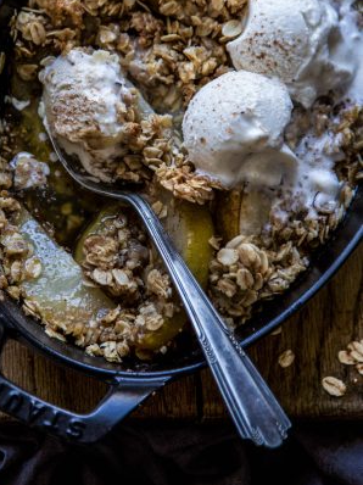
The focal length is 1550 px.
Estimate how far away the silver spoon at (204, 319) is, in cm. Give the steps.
Opposite edges: (50, 125), (265, 447)
Actual size parallel to the image plane ≈ 15.1 cm
Apparent size = √((265 - 50)² + (447 - 125)²) = 387 px
Distance = focal length · actual size / apparent size = 1550 · 15.1 / 387 = 60.5 cm
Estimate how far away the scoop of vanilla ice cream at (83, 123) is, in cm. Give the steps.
Opposite edges: (98, 51), (98, 181)
Actual size parallel to the image plane ≈ 5.4 cm
Apparent size = 181 - 51 = 130 px
Distance = focal length · actual size / apparent size = 1550 · 5.4 / 130 = 64.4 cm
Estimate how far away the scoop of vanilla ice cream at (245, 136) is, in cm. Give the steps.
Opposite edges: (231, 71), (231, 188)
Actual size parallel to the image plane ≈ 4.8 cm
Apparent size = 188 - 71 = 117 px
Distance = focal length · actual size / apparent size = 1550 · 4.8 / 117 = 63.6 cm
